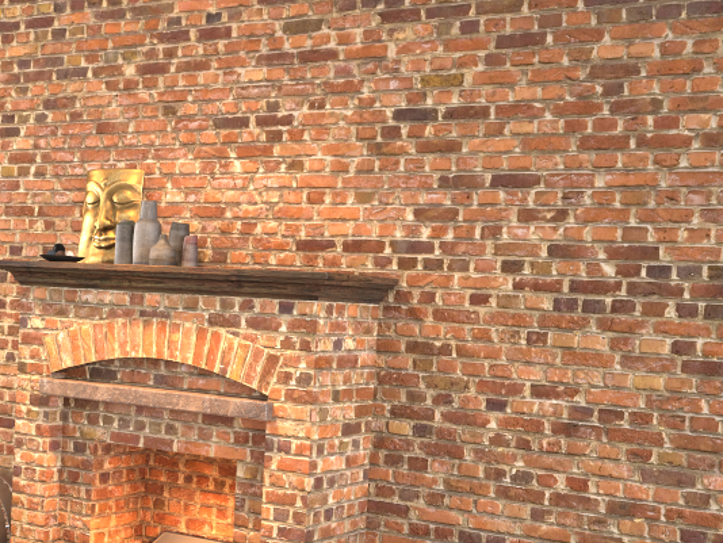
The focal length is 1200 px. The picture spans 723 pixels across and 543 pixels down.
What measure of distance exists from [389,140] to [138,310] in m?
1.44

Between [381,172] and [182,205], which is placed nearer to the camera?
[381,172]

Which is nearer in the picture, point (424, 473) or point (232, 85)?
point (424, 473)

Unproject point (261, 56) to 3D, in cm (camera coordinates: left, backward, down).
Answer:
(50, -610, -107)

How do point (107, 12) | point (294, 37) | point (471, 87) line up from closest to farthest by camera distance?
point (471, 87) < point (294, 37) < point (107, 12)

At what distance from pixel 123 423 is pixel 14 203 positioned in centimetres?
177

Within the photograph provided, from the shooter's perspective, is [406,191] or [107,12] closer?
[406,191]

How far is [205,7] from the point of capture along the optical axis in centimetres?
629

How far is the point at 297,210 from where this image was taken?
595 cm

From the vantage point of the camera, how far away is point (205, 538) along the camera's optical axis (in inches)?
240

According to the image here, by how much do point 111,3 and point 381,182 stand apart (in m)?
2.00

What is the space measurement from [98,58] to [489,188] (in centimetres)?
248

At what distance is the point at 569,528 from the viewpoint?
203 inches

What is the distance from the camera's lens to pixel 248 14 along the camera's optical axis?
6152 millimetres

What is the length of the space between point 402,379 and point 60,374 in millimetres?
1784

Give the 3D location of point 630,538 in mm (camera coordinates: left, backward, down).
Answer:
(-1129, -5031, 1122)

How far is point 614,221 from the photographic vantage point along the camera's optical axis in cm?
515

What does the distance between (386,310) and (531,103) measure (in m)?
1.15

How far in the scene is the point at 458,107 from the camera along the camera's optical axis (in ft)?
18.2

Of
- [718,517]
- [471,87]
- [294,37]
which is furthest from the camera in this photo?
[294,37]

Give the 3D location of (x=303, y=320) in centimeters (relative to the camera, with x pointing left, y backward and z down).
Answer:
(25, -525, 21)

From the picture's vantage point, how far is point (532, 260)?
5.32 metres

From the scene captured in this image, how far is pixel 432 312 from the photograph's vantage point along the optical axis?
18.2 feet
